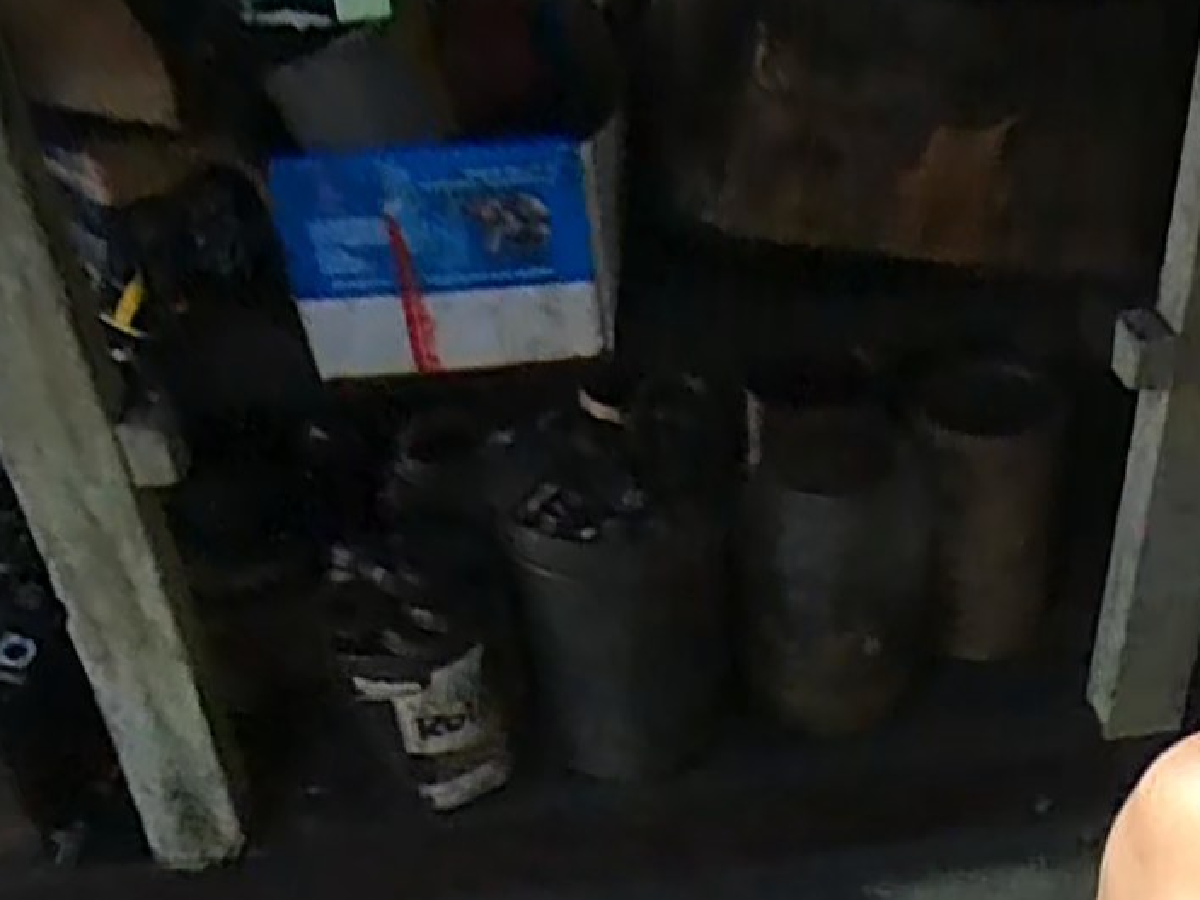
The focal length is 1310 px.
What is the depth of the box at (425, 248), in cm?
79.0
